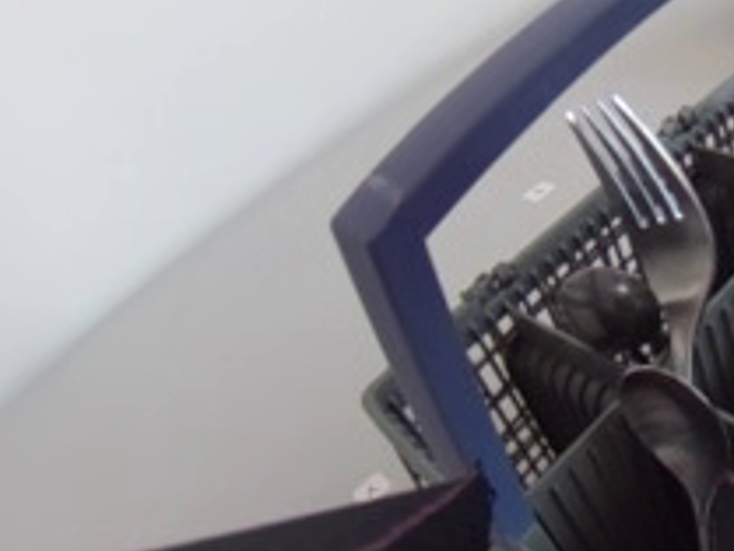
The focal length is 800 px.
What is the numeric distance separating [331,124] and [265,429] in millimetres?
358

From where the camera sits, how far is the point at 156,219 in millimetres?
692

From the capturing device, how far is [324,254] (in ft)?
1.905

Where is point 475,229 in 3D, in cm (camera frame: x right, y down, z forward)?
(7.0, -3.0, 51.2)

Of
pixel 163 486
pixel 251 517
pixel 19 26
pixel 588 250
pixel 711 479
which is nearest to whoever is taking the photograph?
pixel 711 479

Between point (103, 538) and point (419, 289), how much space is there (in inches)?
15.44

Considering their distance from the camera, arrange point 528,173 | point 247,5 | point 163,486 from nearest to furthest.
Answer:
1. point 163,486
2. point 528,173
3. point 247,5

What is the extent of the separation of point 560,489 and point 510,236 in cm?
31.0

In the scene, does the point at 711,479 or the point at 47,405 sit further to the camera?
the point at 47,405

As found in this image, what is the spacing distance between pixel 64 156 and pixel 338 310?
0.966 ft

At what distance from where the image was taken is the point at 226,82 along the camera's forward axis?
0.680 m

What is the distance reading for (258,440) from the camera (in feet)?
1.496

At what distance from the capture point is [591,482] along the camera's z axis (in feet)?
0.644

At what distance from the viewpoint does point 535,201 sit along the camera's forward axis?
1.652ft

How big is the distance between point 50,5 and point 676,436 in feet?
1.939

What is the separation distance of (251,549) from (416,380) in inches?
3.49

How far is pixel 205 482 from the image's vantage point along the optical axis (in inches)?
17.69

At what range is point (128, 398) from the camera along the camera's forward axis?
0.563 m

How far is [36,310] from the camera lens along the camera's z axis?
0.662m

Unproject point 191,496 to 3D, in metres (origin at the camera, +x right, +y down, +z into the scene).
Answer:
(-0.107, 0.125, 0.447)

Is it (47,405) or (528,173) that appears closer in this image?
(528,173)

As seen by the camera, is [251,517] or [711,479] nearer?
[711,479]

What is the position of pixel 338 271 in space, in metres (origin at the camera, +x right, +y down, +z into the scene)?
(-0.020, -0.002, 0.554)
